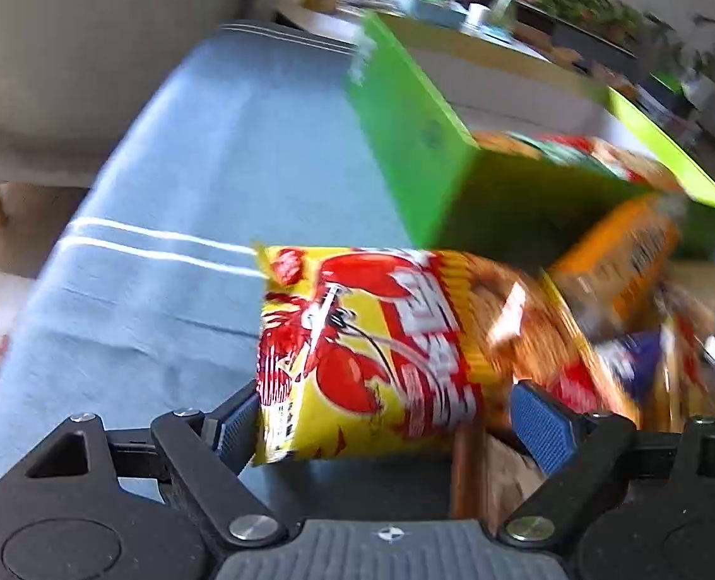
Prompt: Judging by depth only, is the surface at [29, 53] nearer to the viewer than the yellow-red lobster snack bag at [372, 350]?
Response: no

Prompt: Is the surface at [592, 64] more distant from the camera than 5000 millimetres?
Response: no

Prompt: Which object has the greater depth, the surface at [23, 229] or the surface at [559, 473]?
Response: the surface at [23, 229]

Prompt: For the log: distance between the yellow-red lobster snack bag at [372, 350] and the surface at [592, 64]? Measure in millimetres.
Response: approximately 2965 millimetres

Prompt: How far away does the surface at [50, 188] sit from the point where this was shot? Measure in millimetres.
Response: approximately 866 millimetres

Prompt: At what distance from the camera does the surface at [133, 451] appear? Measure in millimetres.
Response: approximately 88 millimetres

